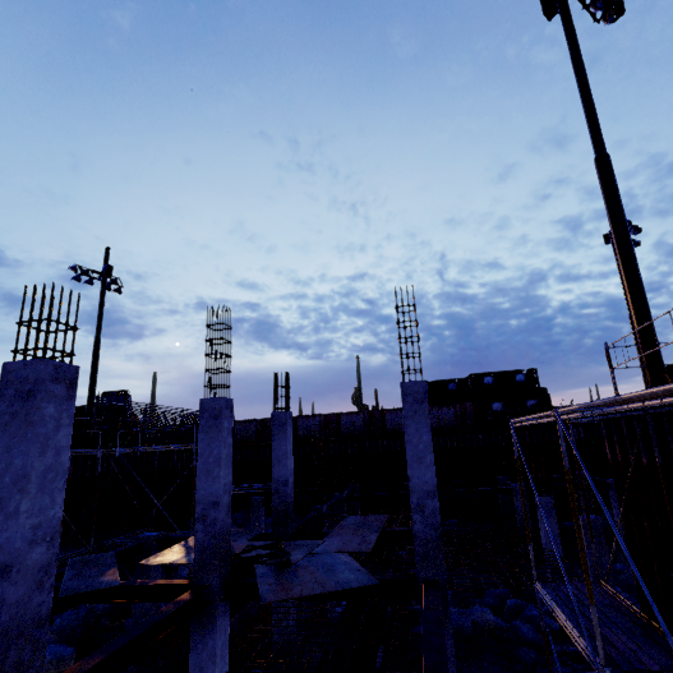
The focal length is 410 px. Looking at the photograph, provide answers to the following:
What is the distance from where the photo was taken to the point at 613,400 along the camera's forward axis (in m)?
4.88

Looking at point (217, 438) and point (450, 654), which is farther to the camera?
point (217, 438)

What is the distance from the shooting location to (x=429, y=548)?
8536mm

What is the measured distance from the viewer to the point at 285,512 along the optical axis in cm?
1422

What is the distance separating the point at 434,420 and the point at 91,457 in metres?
25.0

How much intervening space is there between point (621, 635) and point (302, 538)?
9.62m

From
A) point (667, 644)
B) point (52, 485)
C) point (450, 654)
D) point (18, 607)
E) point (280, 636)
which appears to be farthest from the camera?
point (280, 636)

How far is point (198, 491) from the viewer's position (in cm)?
989

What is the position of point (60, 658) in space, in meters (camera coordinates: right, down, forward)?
(-8.54, 10.08, 13.40)

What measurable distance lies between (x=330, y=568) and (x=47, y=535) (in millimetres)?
6242

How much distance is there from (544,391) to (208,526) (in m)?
52.0

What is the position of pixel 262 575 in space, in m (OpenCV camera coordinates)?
(-1.67, 5.55, 9.61)

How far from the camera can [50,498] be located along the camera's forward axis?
553cm

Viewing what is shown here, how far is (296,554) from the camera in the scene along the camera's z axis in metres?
10.9

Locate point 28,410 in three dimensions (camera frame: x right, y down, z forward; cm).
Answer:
(-388, 95, 547)

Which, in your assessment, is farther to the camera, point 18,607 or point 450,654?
point 450,654

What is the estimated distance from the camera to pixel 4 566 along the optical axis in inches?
197

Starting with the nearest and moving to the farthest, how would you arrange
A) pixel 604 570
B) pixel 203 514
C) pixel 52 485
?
pixel 52 485 → pixel 203 514 → pixel 604 570

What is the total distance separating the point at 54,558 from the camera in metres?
5.49

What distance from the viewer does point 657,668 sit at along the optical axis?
5938 mm

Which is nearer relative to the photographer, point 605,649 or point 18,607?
point 18,607

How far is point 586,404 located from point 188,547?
12.2m

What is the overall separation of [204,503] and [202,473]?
0.69 meters
